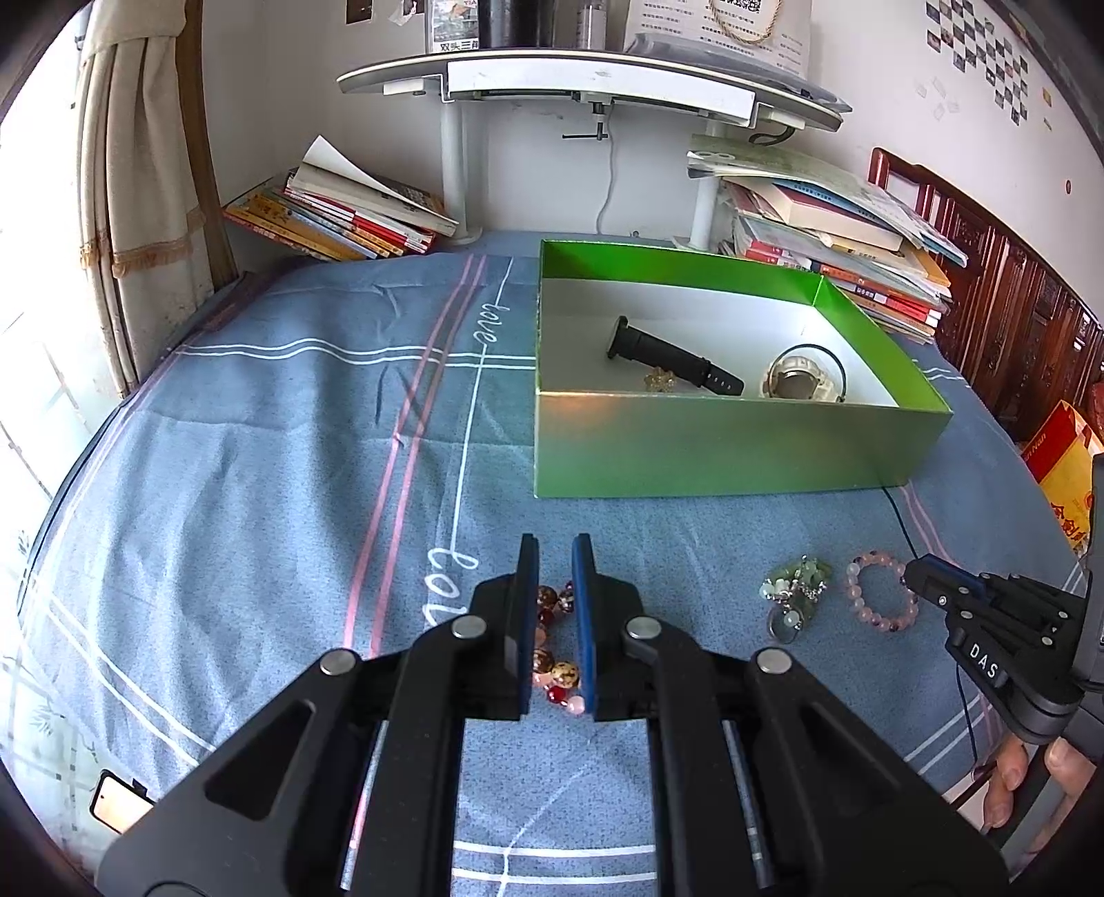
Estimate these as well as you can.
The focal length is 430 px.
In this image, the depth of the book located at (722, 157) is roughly 32.6 cm.
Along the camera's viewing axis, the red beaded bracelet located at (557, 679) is 15.5 cm out.
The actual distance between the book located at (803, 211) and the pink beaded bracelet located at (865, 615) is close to 36.9 cm.
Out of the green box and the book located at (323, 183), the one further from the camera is the book.
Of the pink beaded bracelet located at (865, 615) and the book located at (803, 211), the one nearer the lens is the pink beaded bracelet.
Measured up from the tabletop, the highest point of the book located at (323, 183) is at 14.2 cm.
